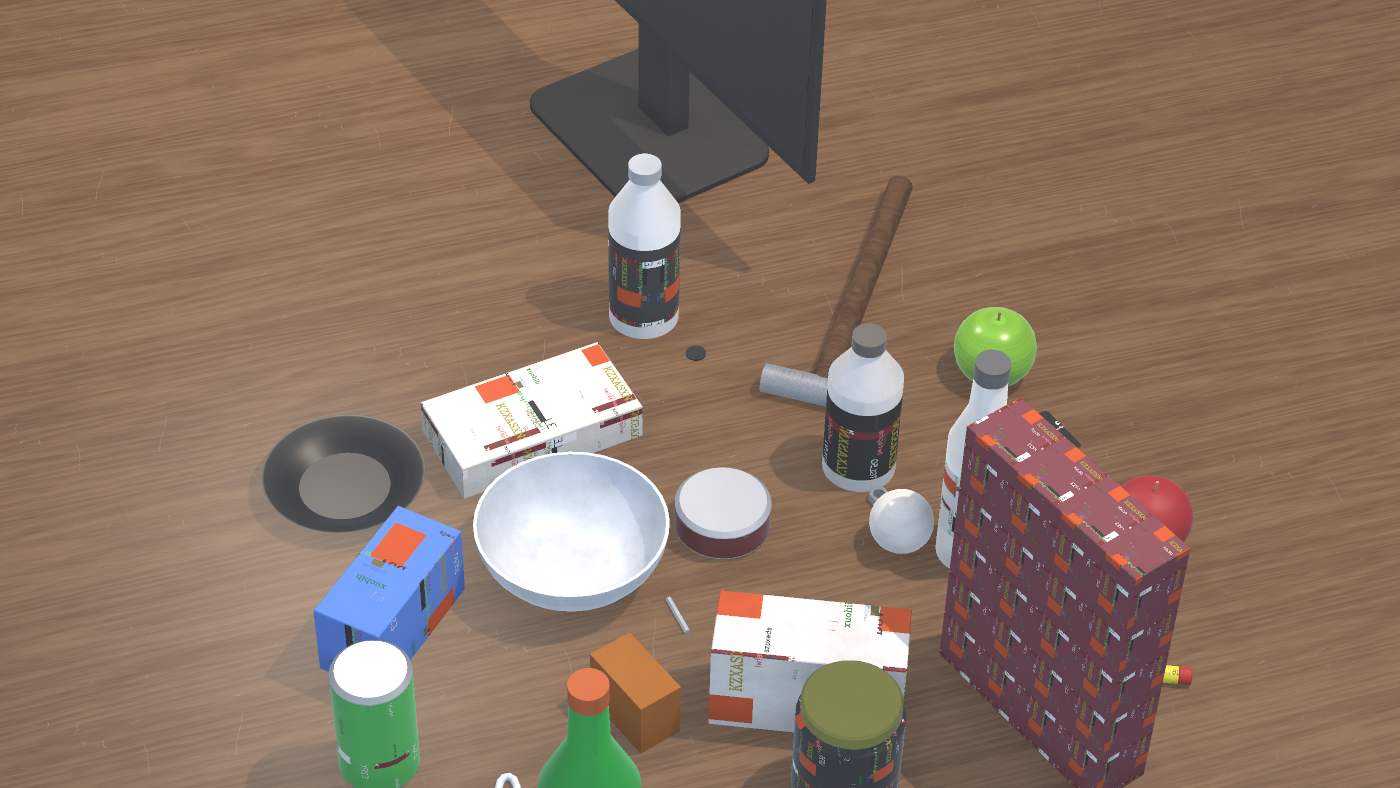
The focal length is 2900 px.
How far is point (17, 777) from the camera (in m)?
2.359
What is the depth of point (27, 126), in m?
2.936
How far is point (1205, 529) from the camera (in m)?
2.576
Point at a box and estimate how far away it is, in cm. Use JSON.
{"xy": [1060, 598], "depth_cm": 226.2}
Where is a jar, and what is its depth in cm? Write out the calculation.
Position in the image: (848, 728)
Edges: (794, 724), (905, 724)
Span in the image = 905 - 794 = 111 px
Actual span ≈ 8.8 cm
Depth = focal length × actual span / span in the image = 2900 × 8.8 / 111 = 229.9 cm
